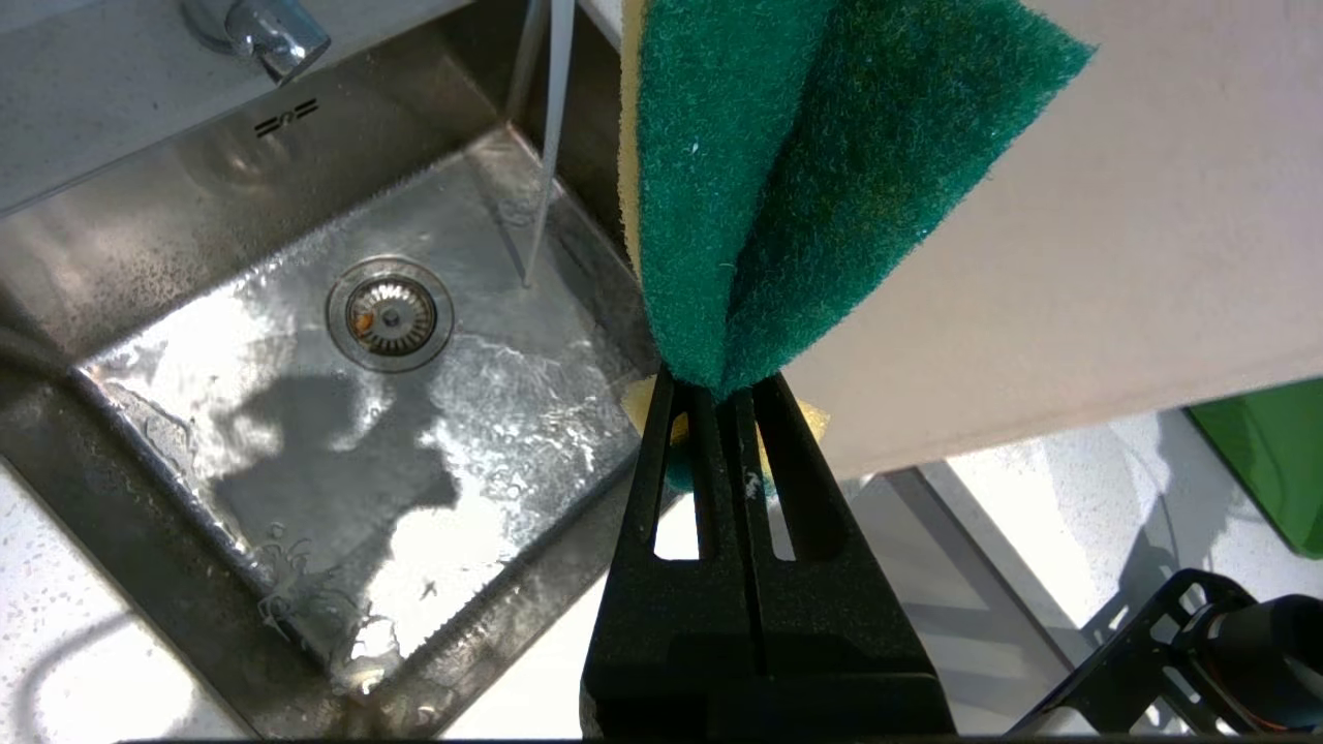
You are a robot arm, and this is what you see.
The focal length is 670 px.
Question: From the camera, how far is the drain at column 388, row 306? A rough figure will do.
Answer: The camera is separated from the drain at column 388, row 306 by 0.65 meters.

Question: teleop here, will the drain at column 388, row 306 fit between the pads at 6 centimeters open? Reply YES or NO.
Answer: NO

